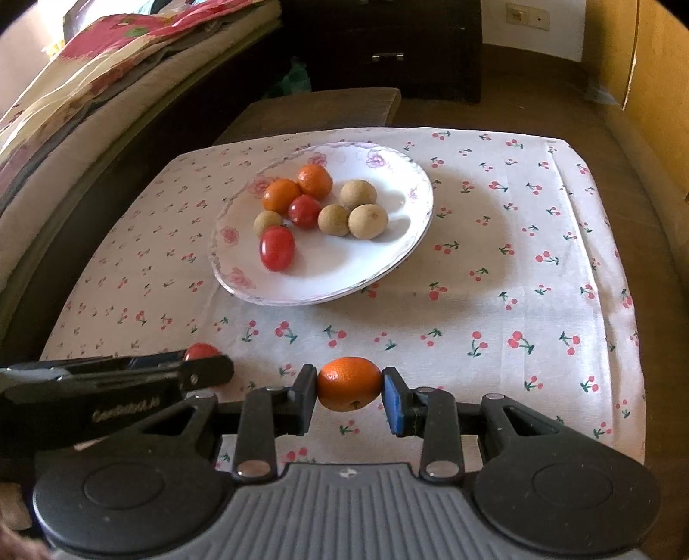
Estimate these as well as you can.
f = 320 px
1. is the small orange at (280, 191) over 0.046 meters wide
No
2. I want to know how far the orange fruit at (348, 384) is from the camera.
0.131 meters
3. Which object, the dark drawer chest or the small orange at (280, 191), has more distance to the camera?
The dark drawer chest
